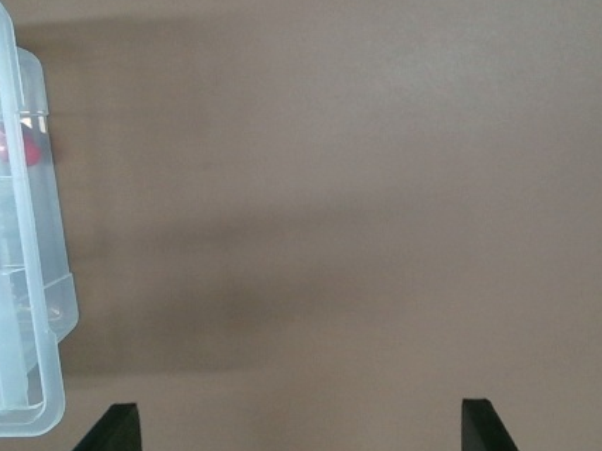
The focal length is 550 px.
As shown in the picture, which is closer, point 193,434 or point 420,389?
point 420,389

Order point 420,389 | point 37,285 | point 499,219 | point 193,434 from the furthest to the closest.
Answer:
point 193,434
point 420,389
point 499,219
point 37,285

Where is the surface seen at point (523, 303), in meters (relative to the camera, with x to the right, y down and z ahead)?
(0.260, 0.091, 0.621)

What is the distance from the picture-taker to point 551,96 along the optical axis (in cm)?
57.7

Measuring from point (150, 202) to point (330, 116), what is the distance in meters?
0.23

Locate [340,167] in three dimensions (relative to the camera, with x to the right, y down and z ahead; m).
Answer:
(0.046, -0.067, 0.621)

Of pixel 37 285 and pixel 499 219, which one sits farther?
pixel 499 219

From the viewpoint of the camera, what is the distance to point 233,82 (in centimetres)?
61.9

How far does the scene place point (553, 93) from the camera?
57.6 cm

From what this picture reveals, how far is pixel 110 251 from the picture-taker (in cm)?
67.3

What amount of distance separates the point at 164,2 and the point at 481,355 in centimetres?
54.7

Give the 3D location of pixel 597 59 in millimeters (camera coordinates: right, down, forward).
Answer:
(321, -180, 564)

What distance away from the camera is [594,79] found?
56.8cm

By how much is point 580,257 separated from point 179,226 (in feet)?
1.53

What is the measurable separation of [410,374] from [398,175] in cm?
24.0

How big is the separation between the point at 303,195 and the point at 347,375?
0.23 metres

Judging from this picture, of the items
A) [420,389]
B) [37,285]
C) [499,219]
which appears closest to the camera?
[37,285]

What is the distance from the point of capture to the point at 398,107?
60.1 cm

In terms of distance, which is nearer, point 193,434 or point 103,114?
point 103,114

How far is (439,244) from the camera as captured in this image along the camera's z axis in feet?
2.04

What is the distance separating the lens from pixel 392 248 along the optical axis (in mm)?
630

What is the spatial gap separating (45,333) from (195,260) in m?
0.18

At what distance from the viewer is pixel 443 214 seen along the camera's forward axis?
24.22 inches
